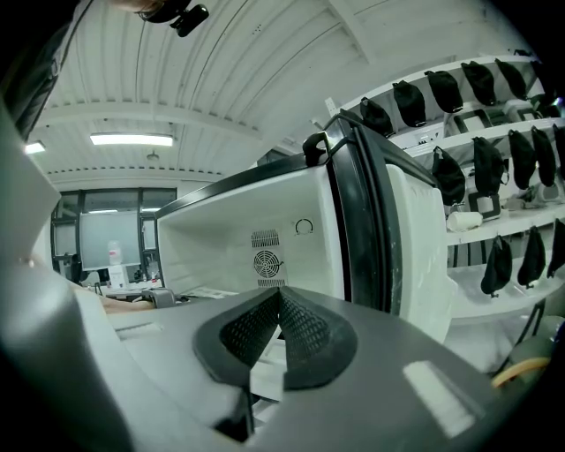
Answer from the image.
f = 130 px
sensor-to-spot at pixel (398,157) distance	12.2 centimeters
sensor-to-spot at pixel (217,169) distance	338.7 centimeters
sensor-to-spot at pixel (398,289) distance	8.7 centimeters
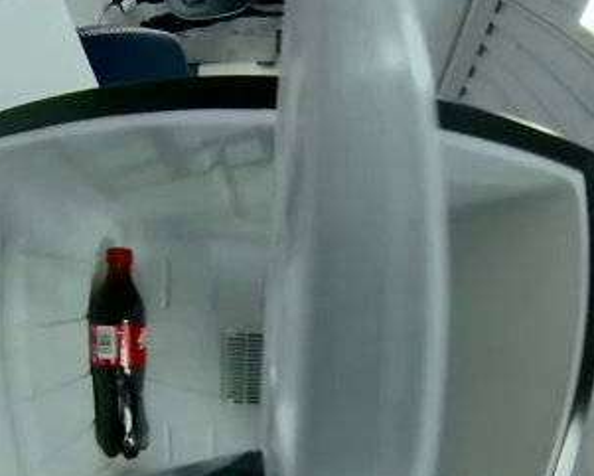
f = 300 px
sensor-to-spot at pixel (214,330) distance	35.3 centimeters
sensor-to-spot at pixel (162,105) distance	16.0 centimeters
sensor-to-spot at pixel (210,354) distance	34.6 centimeters
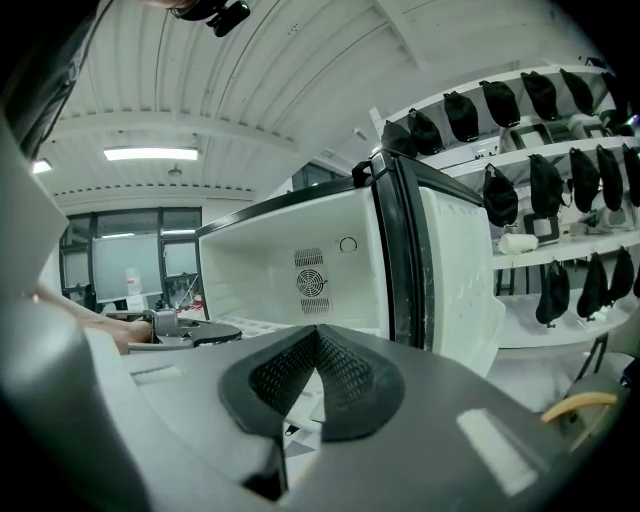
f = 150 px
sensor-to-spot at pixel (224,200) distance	338.6 centimeters
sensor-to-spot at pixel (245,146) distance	209.8 centimeters
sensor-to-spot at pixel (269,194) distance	366.2 centimeters
